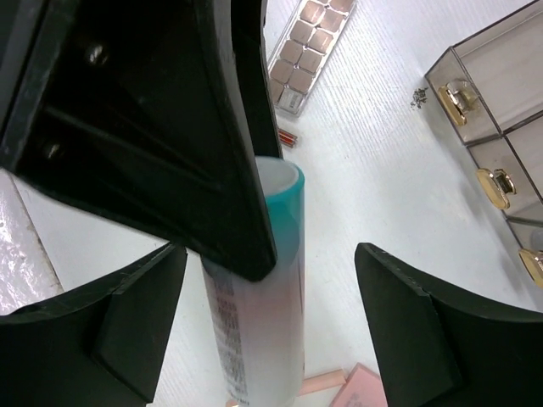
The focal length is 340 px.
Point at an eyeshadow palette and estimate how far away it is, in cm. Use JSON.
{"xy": [310, 37], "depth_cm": 32.3}
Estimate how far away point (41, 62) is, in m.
0.069
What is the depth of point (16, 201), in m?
0.387
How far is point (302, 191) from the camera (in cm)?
12.3
